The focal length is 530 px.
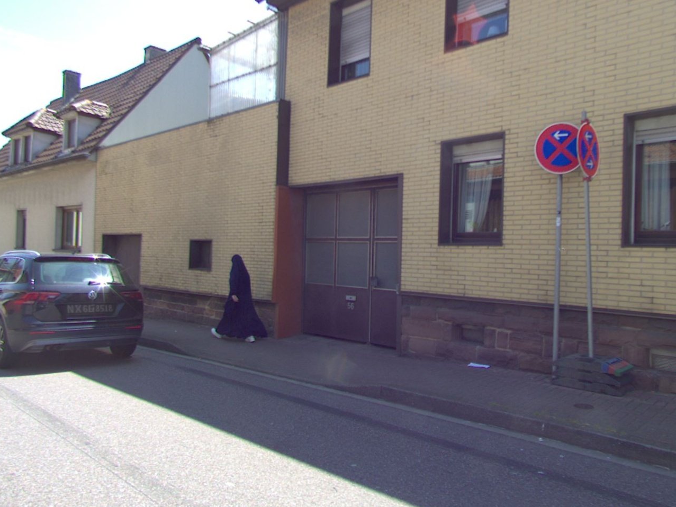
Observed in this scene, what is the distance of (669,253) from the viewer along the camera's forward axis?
17.2ft

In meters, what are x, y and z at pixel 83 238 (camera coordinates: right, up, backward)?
(-7.51, 0.42, -16.54)

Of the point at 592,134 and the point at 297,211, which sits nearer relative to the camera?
the point at 592,134

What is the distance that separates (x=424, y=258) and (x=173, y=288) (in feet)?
23.1

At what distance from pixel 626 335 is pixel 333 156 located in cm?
545

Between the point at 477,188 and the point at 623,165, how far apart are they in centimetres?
235

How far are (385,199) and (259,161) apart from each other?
296 centimetres

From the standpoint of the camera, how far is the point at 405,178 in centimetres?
792

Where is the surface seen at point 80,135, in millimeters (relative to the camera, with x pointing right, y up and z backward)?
(-7886, 3557, -17125)

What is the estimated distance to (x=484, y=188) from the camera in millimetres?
7638

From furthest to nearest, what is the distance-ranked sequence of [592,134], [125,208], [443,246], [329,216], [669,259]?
[125,208]
[329,216]
[443,246]
[592,134]
[669,259]

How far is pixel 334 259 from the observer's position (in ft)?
31.6

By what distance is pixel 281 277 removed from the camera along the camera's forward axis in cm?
994

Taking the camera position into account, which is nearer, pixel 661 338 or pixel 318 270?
pixel 661 338

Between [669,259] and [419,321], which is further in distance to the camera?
[419,321]

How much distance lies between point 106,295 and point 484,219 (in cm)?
530

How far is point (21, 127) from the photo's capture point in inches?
803

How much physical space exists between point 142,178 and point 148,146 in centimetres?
78

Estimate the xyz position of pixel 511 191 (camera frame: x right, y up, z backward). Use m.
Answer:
(2.47, 0.86, -7.29)

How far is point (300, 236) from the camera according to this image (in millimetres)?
10224

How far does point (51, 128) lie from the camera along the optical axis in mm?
20037

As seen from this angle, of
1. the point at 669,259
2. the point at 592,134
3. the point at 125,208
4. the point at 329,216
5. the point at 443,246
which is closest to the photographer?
the point at 669,259

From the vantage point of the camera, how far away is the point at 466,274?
7.08m
